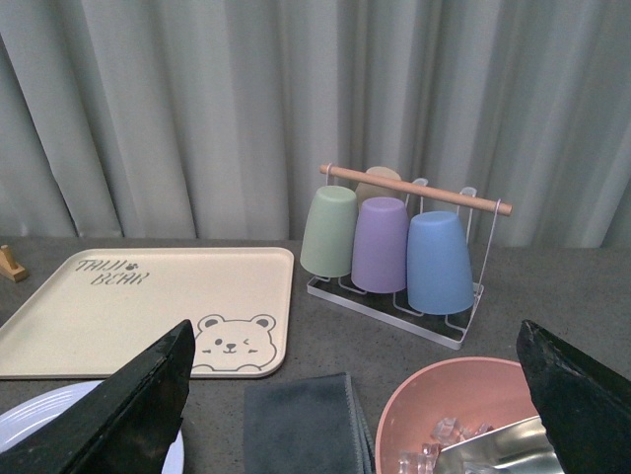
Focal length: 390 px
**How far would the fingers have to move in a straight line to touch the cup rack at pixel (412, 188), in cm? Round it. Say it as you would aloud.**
forty-two centimetres

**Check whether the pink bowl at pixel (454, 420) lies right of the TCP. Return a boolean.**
true

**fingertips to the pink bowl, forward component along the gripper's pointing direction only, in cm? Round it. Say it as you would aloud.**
fifteen centimetres

